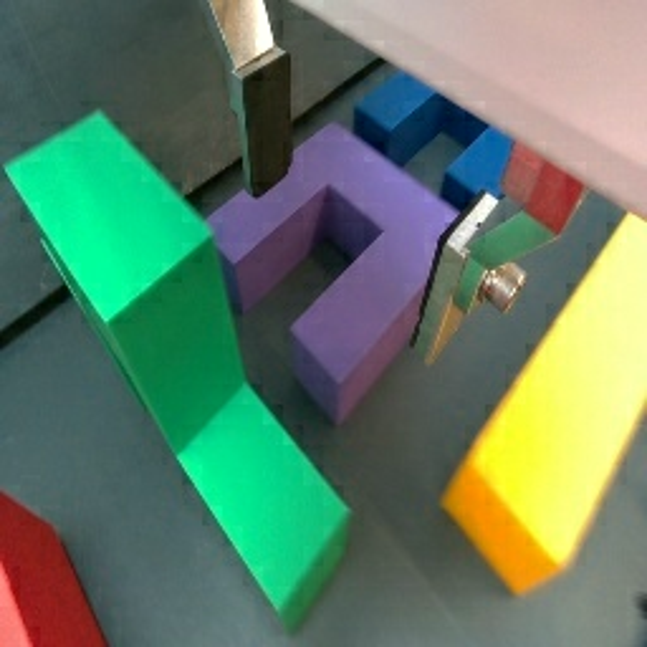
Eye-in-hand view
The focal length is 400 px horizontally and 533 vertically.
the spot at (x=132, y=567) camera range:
15.7 cm
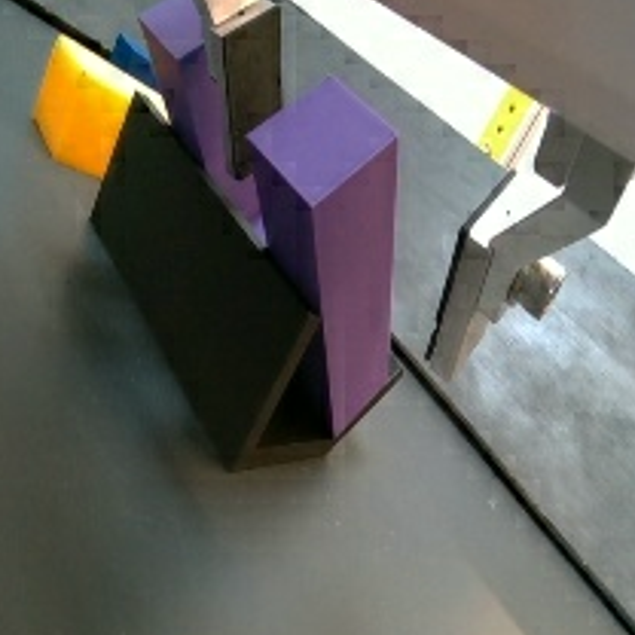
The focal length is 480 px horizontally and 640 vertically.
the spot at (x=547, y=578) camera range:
26.1 cm
